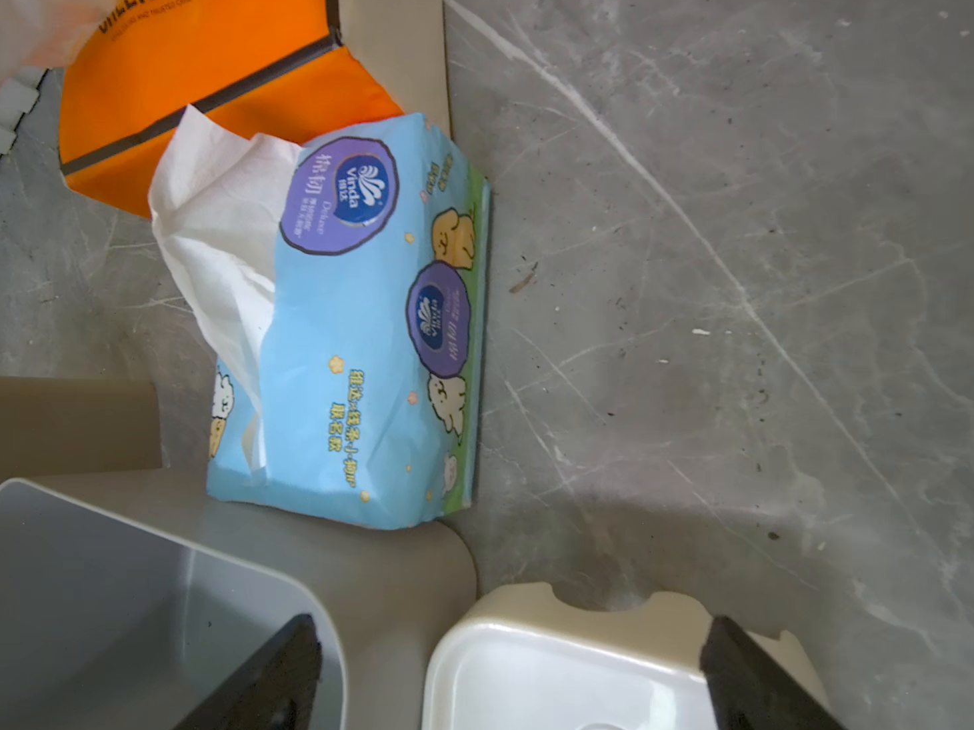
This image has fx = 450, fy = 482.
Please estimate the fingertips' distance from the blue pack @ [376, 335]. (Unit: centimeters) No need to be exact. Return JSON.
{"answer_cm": 10}
